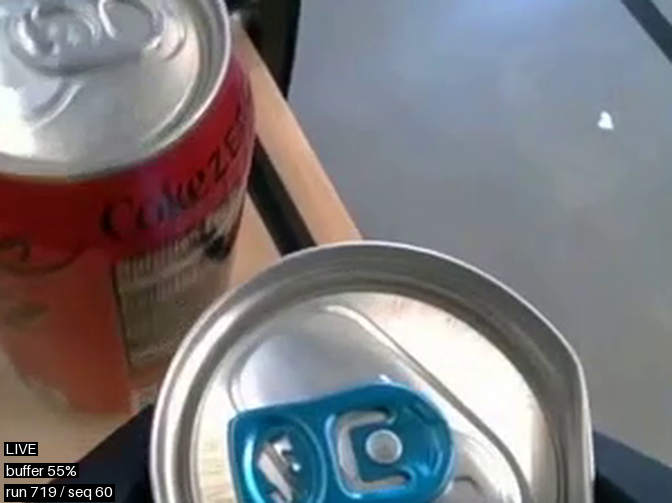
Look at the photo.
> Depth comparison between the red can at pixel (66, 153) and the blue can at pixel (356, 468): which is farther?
the red can
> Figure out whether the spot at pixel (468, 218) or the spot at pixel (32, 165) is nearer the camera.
the spot at pixel (32, 165)
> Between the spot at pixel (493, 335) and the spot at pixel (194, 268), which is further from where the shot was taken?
the spot at pixel (194, 268)
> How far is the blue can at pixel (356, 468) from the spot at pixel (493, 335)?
1.0 inches
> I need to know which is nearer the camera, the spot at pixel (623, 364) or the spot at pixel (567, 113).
the spot at pixel (623, 364)
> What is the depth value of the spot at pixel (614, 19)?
67.4 inches
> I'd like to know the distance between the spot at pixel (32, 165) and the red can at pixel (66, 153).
0.2 inches
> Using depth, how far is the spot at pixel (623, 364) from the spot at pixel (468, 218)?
14.9 inches
